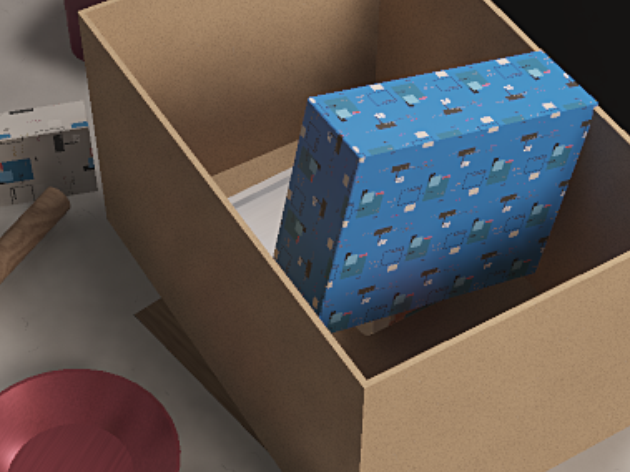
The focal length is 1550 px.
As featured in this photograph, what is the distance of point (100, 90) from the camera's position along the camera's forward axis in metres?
1.13

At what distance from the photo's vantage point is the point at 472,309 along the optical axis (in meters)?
1.20

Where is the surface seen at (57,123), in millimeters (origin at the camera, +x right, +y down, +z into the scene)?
(-204, -89, 1230)

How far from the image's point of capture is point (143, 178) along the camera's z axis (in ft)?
3.68

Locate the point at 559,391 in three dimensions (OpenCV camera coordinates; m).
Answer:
(0.163, 0.104, 1.030)

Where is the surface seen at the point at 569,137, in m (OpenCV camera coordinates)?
(0.172, -0.067, 1.048)

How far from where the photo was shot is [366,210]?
3.215 ft

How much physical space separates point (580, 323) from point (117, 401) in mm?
353

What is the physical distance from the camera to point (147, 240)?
46.48 inches

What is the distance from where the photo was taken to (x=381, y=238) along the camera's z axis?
3.307ft

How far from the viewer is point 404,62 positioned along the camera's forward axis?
126.2 centimetres

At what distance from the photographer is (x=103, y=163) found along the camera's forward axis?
120.3 cm

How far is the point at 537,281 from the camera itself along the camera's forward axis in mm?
1208
